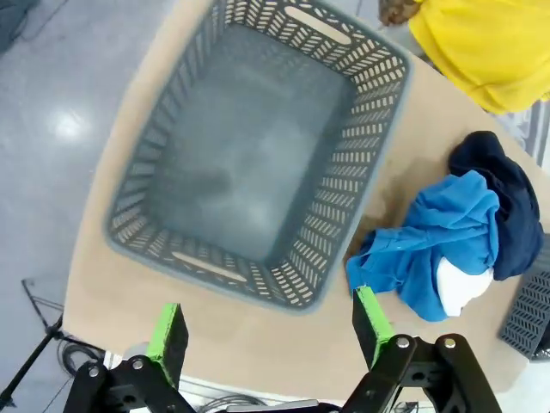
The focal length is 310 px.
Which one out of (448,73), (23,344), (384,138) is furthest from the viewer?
(23,344)

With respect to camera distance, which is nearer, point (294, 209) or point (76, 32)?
point (294, 209)

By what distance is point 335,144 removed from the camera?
0.408 metres

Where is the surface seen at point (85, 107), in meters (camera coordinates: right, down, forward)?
(-0.789, -0.425, 1.085)

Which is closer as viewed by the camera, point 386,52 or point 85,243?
point 386,52

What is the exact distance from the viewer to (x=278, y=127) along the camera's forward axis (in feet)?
1.279

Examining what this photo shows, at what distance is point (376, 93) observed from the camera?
13.65 inches

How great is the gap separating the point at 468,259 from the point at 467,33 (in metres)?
0.421

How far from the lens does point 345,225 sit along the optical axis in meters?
0.302

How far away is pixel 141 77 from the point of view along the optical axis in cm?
34.9

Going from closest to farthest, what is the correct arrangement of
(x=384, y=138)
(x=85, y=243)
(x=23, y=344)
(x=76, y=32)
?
(x=384, y=138)
(x=85, y=243)
(x=76, y=32)
(x=23, y=344)

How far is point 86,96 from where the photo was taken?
3.540 feet

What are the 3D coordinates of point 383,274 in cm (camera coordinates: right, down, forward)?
(16.3, 9.9, 43.7)

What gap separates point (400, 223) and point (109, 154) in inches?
16.73

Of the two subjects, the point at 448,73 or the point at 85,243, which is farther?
the point at 448,73

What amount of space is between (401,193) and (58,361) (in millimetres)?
1684

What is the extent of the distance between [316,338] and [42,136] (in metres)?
1.330

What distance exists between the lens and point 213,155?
377 mm

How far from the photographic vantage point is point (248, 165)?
388 millimetres

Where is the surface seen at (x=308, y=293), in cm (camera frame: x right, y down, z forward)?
(3.6, 8.8, 31.1)

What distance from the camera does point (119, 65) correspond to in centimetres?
109.1

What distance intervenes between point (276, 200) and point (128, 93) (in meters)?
0.239

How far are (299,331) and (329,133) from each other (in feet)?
0.948
